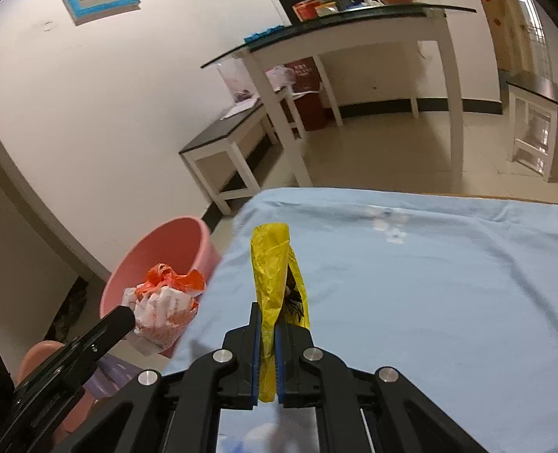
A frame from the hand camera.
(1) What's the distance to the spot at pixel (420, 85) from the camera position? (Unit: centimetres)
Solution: around 134.1 centimetres
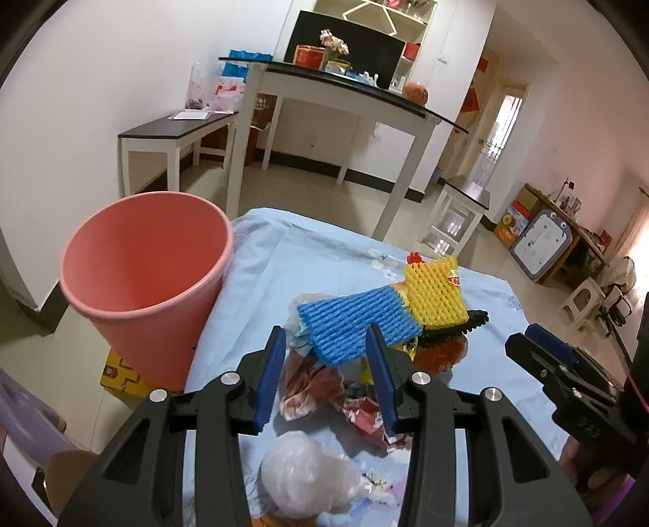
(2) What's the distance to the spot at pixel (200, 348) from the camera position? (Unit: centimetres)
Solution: around 19.5 centimetres
